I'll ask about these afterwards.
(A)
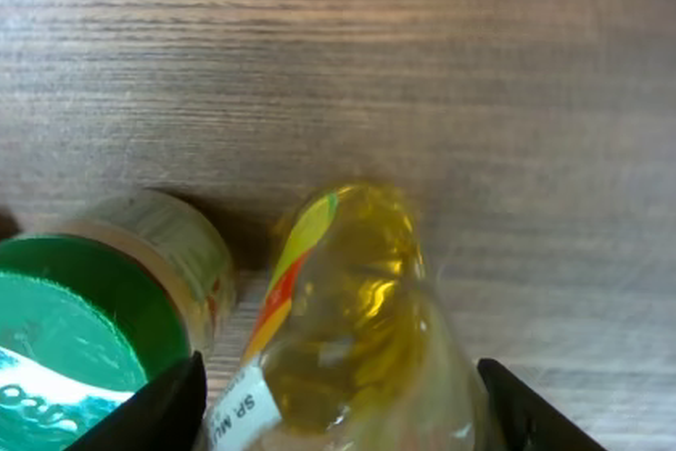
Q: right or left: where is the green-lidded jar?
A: left
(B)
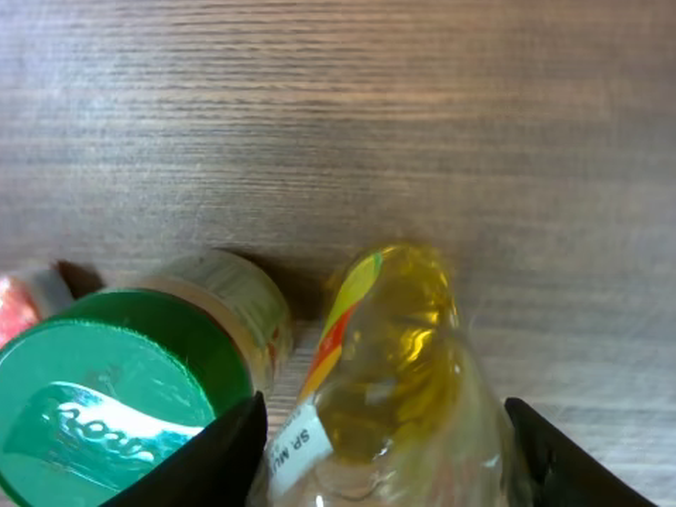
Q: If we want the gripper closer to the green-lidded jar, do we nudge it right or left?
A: left
